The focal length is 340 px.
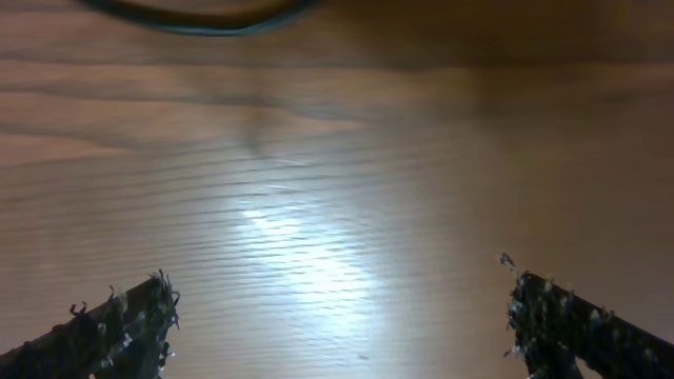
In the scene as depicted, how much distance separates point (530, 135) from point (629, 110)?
1.60 inches

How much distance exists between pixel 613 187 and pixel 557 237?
0.032m

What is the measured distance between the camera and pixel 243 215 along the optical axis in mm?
159

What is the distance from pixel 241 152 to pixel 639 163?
6.88 inches

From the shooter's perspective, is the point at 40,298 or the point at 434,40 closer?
the point at 434,40

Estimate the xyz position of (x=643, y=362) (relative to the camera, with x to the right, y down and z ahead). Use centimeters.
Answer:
(5.2, 2.9, 5.7)

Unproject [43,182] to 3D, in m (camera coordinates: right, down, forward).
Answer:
(-0.132, -0.002, 0.153)

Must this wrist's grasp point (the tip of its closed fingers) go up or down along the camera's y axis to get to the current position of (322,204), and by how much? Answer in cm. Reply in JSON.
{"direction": "up", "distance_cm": 2.7}

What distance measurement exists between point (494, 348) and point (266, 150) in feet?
0.540

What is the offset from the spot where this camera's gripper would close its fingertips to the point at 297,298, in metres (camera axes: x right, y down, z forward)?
(-0.019, 0.022, 0.082)

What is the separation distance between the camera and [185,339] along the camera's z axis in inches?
7.36

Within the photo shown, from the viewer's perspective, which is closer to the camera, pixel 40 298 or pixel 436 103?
pixel 436 103

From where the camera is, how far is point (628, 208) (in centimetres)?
15.8

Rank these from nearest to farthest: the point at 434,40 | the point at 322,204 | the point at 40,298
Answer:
the point at 434,40 → the point at 322,204 → the point at 40,298

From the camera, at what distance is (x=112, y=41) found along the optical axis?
0.432ft

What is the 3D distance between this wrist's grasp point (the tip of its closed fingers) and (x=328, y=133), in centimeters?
7.7

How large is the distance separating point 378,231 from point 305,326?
0.069 metres

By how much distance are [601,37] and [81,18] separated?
199mm

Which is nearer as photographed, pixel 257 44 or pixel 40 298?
pixel 257 44

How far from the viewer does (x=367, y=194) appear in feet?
0.509

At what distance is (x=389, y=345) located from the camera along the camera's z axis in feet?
0.618

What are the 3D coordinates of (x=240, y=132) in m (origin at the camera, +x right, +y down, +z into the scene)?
(-0.040, -0.024, 0.145)

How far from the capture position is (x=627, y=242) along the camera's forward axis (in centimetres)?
16.4

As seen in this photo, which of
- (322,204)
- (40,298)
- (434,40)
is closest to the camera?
(434,40)

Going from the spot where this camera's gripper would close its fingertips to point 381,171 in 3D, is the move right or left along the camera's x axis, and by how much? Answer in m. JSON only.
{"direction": "right", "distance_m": 0.021}

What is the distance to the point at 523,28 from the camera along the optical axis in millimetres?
130

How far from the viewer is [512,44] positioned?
13.2cm
